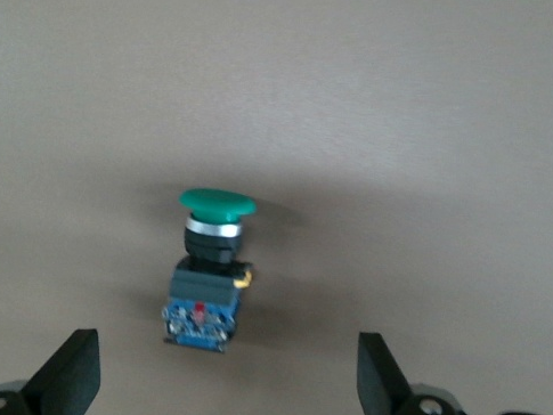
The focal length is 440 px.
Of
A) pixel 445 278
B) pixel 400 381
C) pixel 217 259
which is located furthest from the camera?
pixel 445 278

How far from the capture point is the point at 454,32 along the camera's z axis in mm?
228

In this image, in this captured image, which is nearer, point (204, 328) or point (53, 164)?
point (204, 328)

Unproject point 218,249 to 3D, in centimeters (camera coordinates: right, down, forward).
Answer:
(-2.9, 2.1, 22.1)

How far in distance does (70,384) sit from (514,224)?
22.0cm

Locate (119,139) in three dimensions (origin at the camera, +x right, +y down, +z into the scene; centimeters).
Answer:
(-8.9, -3.8, 24.5)

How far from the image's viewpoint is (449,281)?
0.243m

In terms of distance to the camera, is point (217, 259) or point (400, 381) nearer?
point (400, 381)

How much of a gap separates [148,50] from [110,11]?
3.1cm

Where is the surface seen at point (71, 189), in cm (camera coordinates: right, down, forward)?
(-11.9, -1.0, 25.0)

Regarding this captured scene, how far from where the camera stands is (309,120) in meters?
0.237

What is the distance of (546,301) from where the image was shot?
0.792 feet

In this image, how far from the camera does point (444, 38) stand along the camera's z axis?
22.8 centimetres

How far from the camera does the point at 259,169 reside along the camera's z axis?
243 millimetres

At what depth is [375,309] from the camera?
24.8 cm

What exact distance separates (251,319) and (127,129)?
0.128 meters

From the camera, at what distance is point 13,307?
0.855 ft

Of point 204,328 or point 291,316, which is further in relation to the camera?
point 291,316

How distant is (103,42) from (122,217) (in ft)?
0.325

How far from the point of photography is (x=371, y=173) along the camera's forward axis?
0.239 m

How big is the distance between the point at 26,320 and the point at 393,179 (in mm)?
229

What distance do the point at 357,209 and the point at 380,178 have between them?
0.067ft

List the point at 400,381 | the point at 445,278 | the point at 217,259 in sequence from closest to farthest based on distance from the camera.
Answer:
the point at 400,381, the point at 217,259, the point at 445,278
